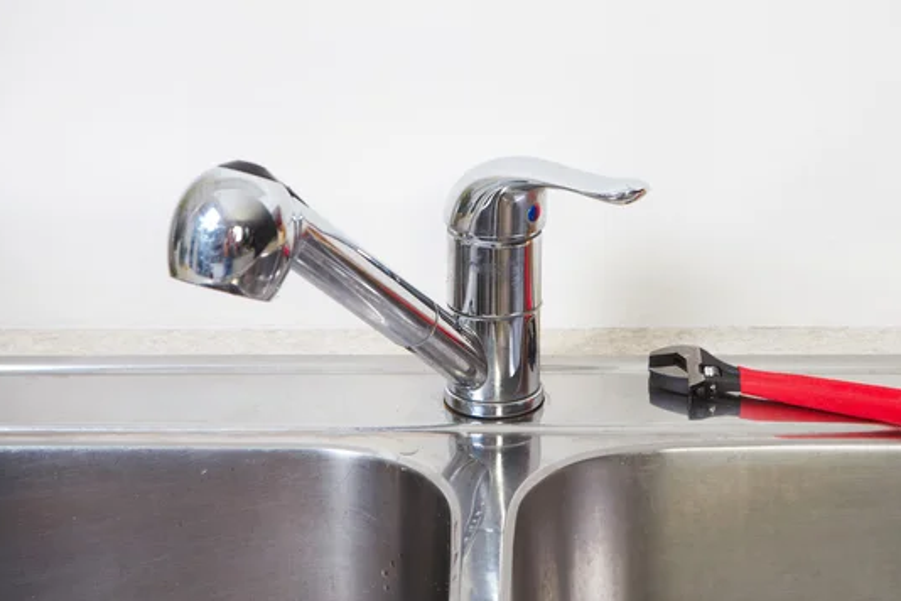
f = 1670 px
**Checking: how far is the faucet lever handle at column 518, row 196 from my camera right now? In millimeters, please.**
872 millimeters

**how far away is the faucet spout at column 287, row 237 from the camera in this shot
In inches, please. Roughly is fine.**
32 inches

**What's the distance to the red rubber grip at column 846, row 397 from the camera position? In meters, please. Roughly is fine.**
0.92 meters

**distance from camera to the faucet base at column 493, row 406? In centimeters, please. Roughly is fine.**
93 centimeters

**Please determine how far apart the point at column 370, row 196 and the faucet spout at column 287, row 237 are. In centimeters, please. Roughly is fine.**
22 centimeters

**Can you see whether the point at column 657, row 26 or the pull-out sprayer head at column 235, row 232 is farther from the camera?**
The point at column 657, row 26

